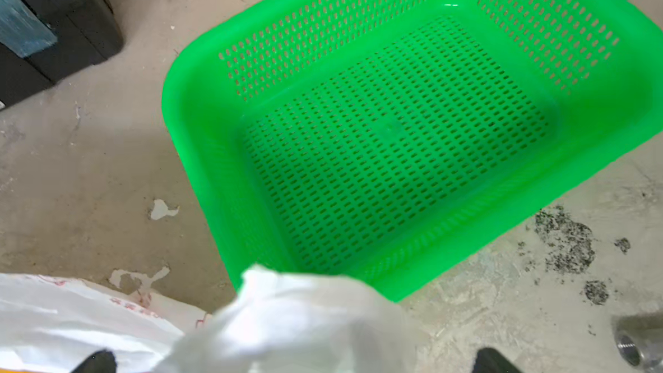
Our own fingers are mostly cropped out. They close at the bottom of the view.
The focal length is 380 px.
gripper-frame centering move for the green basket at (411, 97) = 125 mm to the right / 40 mm down
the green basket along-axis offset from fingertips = 325 mm
